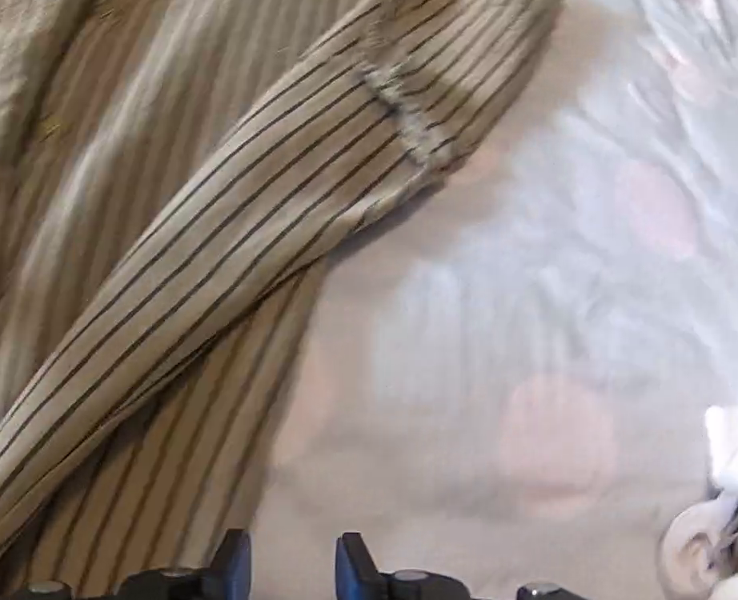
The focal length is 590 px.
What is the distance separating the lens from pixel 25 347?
241 millimetres

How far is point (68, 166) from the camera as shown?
0.932ft

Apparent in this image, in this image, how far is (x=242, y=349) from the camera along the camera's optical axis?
26.6cm

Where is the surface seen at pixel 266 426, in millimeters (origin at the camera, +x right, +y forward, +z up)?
(-45, 256, -56)

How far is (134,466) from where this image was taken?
235mm

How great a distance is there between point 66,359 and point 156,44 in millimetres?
209

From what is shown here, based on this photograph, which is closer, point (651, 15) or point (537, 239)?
point (537, 239)

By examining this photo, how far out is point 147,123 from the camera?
0.301 m

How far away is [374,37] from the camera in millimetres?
368

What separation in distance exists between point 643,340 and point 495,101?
17.4 cm

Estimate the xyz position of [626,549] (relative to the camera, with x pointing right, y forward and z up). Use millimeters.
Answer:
(141, 275, -125)

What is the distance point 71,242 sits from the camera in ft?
0.867

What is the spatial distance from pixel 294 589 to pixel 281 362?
0.334 feet

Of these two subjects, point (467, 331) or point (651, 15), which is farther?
point (651, 15)

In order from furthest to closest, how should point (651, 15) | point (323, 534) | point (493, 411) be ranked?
point (651, 15), point (493, 411), point (323, 534)

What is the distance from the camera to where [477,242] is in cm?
32.2

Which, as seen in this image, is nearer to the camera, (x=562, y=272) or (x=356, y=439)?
(x=356, y=439)

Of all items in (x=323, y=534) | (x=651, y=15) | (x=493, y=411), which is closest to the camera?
(x=323, y=534)

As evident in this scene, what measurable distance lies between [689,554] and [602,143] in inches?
10.49

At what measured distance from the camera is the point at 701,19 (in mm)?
521

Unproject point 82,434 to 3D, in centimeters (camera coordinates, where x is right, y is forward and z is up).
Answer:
(-11.8, 22.1, -5.3)

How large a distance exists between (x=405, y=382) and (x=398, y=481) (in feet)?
0.155
